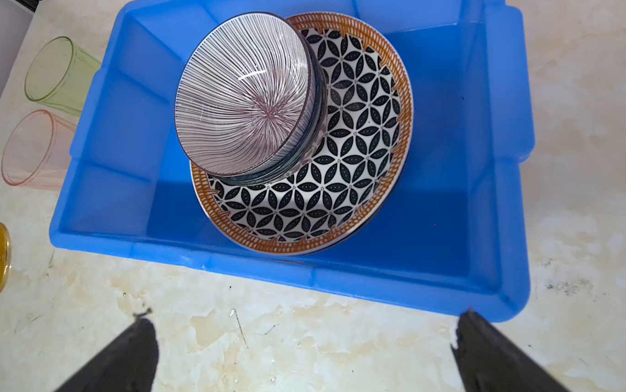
The distance from the camera to pixel (433, 127) is 11 inches.
From the viewpoint of this photo, pixel (215, 335) is 12 inches away.
For pixel (477, 344) versus pixel (3, 2), the deeper object is pixel (3, 2).
In this image, the depth of pixel (263, 203) is roughly 11 inches.
